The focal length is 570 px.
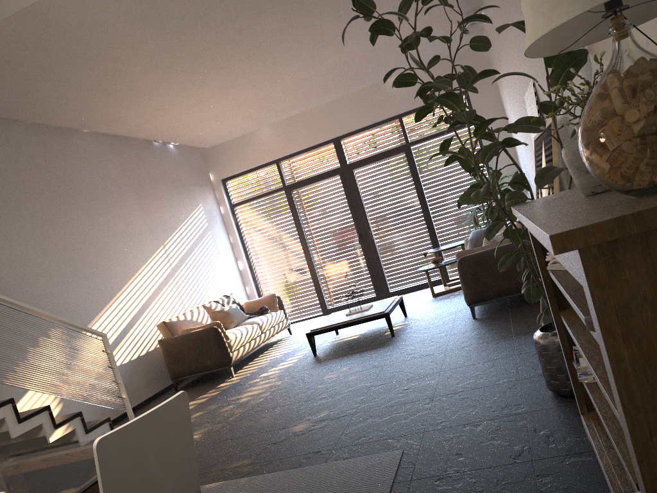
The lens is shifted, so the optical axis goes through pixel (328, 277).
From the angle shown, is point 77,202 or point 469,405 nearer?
point 469,405

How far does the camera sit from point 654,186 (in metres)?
1.17

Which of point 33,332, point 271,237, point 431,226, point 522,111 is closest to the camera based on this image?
point 33,332

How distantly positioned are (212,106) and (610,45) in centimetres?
622

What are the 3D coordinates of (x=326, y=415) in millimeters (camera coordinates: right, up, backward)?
(-12, -1056, -4374)

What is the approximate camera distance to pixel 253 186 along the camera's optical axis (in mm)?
10335

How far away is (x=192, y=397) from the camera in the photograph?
21.8ft

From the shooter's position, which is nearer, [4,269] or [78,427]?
[78,427]

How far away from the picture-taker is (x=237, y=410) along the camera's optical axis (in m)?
5.36

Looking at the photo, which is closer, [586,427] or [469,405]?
[586,427]

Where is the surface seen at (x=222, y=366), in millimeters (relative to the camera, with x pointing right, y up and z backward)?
(-1311, -1098, -7058)

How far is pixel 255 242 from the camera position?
1049cm

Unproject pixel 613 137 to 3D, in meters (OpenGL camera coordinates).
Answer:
(0.58, 0.29, -1.15)

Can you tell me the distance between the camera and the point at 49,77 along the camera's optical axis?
5.14 meters

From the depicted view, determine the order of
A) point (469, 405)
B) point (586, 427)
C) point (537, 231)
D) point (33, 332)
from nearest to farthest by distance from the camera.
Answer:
point (537, 231) < point (586, 427) < point (469, 405) < point (33, 332)

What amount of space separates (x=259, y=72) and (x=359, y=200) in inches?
137

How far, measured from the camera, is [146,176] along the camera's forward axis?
840 cm

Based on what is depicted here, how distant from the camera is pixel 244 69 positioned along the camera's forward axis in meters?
6.50

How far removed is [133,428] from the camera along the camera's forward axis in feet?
5.94

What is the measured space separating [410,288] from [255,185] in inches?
133

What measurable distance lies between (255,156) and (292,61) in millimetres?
3469

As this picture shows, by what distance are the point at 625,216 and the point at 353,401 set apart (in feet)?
12.1

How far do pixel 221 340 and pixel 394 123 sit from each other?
482cm
